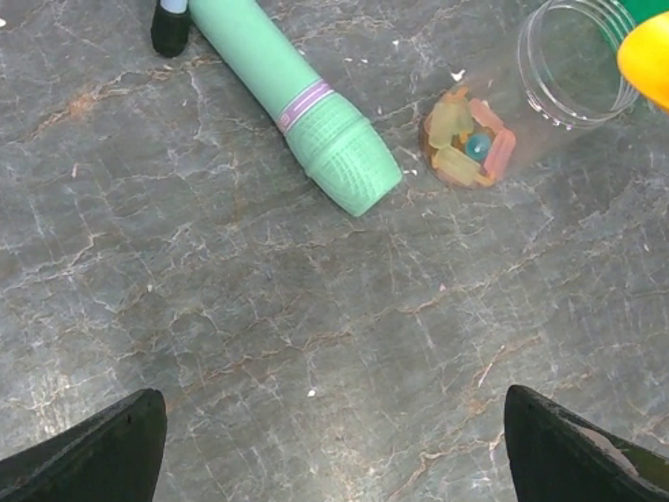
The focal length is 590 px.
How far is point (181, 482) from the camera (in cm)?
31.3
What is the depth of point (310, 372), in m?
0.339
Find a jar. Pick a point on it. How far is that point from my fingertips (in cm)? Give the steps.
Where the fingertips would meet: pixel (331, 402), depth ≈ 14.9 cm
Jar: pixel (548, 89), depth ≈ 26.5 cm
Ahead = object depth - fingertip depth = 26.5 - 14.9 = 11.6 cm
Right of the fingertips ≈ 9.7 cm
Down from the fingertips ≈ -12.7 cm
Straight-line distance = sqrt(ahead^2 + right^2 + down^2) = sqrt(11.6^2 + 9.7^2 + (-12.7)^2) = 19.7 cm
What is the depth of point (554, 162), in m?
0.402
